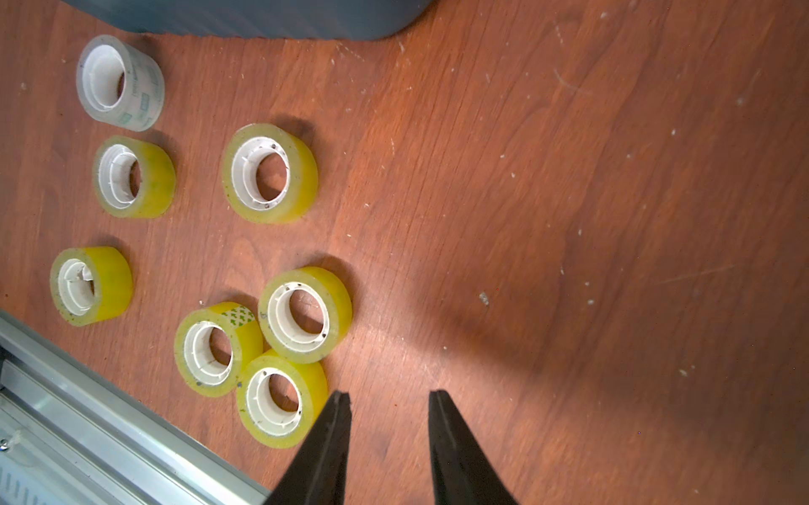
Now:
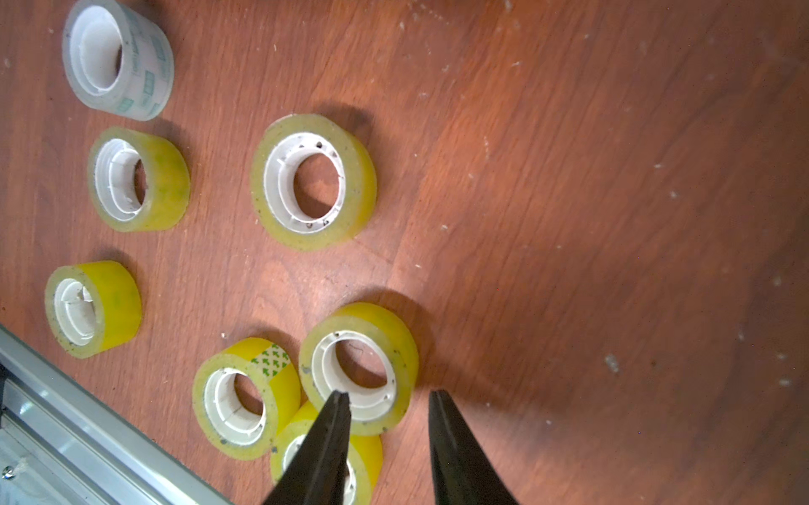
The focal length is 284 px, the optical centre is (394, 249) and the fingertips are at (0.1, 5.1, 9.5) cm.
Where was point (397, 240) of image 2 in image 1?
[333, 217]
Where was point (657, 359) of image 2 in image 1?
[512, 292]
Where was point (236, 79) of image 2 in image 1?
[213, 99]
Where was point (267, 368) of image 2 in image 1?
[234, 320]
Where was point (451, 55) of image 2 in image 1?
[367, 82]
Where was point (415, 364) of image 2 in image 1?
[349, 310]
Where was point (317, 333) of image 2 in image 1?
[272, 287]
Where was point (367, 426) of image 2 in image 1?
[308, 355]
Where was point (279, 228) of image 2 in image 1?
[243, 207]
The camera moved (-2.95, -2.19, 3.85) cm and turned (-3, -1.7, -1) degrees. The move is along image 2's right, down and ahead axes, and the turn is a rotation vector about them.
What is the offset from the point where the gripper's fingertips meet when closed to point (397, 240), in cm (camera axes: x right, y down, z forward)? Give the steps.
Same point in image 1: (333, 217)
Lens distortion: small
With the camera's turn undone = (333, 217) rotated by (3, 1.7, 1) degrees = (342, 201)
Parallax in x = 342 - 397 = -55 px
Pixels from centre = 342 - 394 = -52 px
Depth = (focal length * move right - pixels from centre * move ahead) / parallax = (284 * (-2.95) - (-52) * 3.85) / (-55) = (-837.8 - (-200.2)) / (-55) = -637.6 / (-55) = 11.6 cm
Right of the camera = (x - centre x) * depth / focal length = (397 - 394) * 11.6 / 284 = 0.1 cm
Down from the camera = (y - centre y) * depth / focal length = (240 - 249) * 11.6 / 284 = -0.4 cm
Offset = (right, down, depth) - fingertips = (0.1, -0.4, 11.6) - (0.1, 5.1, 9.5) = (0.0, -5.5, 2.1) cm
Between the fingers? no
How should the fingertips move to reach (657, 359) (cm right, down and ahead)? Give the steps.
Same point in image 1: (512, 292)
Lens distortion: small
With the camera's turn undone = (512, 292) rotated by (3, 1.7, 1) degrees = (521, 279)
Parallax in x = 521 - 657 = -136 px
Pixels from centre = 521 - 394 = 127 px
Depth = (focal length * move right - pixels from centre * move ahead) / parallax = (284 * (-2.95) - 127 * 3.85) / (-136) = (-837.8 - 488.95) / (-136) = -1326.75 / (-136) = 9.8 cm
Right of the camera: about 9.1 cm
Down from the camera: about 3.5 cm
Offset = (right, down, depth) - fingertips = (9.1, 3.5, 9.8) - (0.1, 5.1, 9.5) = (9.0, -1.6, 0.3) cm
Between the fingers? no
